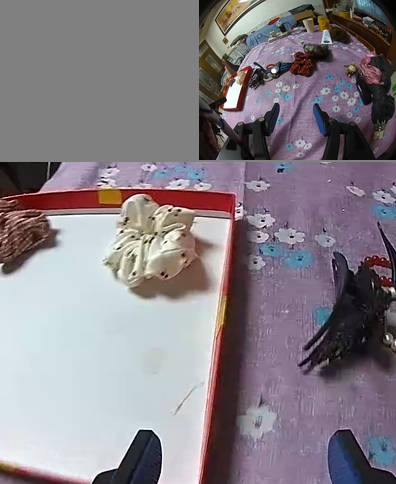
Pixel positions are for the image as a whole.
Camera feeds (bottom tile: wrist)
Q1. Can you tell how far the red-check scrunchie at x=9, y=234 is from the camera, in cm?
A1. I'd say 30.7 cm.

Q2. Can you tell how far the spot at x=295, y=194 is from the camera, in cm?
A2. I'd say 37.2 cm.

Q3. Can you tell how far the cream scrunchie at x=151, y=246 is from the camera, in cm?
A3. I'd say 27.6 cm.

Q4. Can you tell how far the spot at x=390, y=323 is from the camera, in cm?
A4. I'd say 26.7 cm.

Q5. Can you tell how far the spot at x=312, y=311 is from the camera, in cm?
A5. I'd say 27.9 cm.

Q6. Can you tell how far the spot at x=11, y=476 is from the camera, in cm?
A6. I'd say 21.5 cm.

